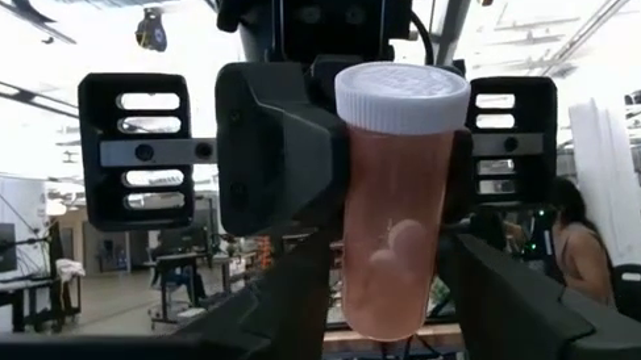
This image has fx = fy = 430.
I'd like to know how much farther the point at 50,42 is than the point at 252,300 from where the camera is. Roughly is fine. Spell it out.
three hundred thirty centimetres
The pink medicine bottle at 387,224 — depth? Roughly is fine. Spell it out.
nine centimetres
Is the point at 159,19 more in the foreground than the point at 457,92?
no
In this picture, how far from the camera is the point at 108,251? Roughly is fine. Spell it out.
six hundred ten centimetres
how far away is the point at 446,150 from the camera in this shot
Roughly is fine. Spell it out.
nine centimetres
